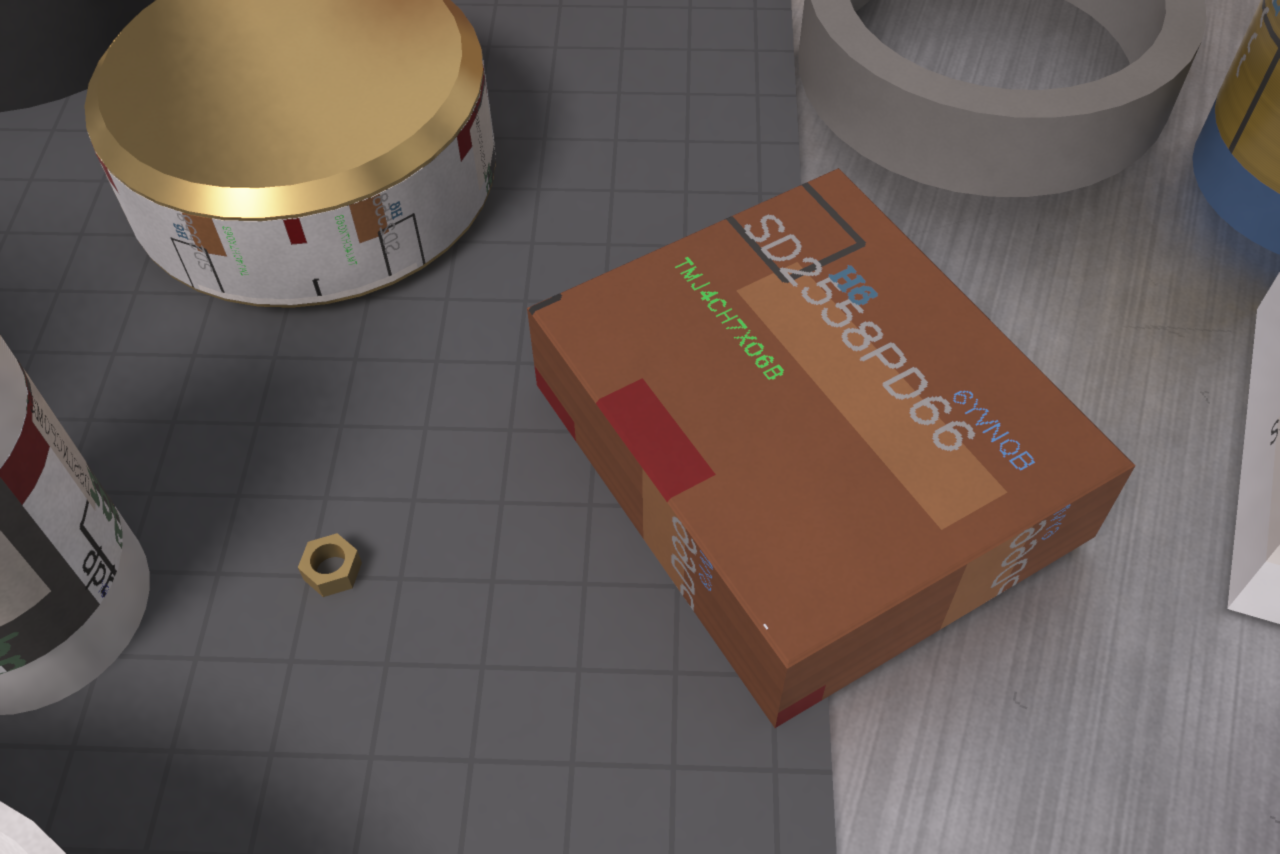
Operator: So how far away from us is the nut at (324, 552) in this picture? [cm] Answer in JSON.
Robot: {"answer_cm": 23.5}
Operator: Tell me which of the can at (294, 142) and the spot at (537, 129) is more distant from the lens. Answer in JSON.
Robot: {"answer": "spot at (537, 129)"}
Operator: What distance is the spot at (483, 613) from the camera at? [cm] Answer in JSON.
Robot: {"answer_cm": 23.1}
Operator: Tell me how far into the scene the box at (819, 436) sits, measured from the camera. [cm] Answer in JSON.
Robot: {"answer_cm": 22.1}
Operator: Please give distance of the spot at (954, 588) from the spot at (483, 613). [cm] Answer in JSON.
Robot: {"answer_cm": 8.4}
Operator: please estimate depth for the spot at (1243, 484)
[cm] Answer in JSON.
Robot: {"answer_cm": 24.5}
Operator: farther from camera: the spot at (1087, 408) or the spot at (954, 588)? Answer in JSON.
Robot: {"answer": "spot at (1087, 408)"}
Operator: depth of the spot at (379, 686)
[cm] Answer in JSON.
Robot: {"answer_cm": 22.2}
